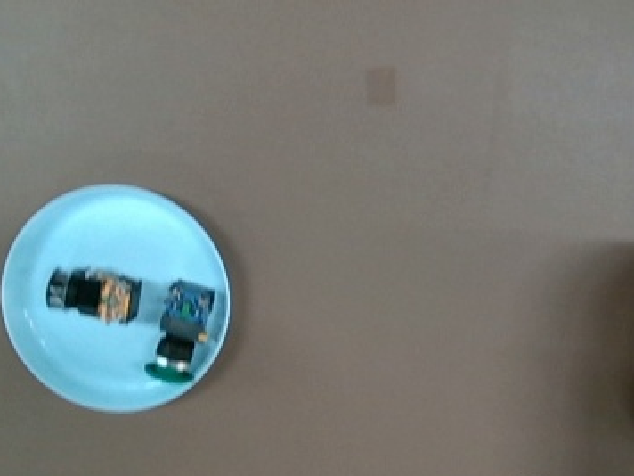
(1) From the camera, how far is the spot at (382, 410) (meters)? Format: JSON
Solution: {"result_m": 0.584}
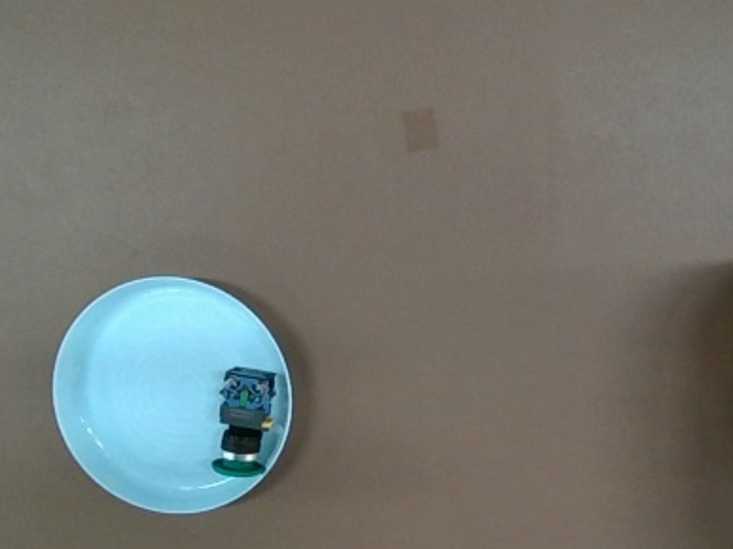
(2) From the camera, how far is the spot at (59, 470) (meters)? Format: JSON
Solution: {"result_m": 0.602}
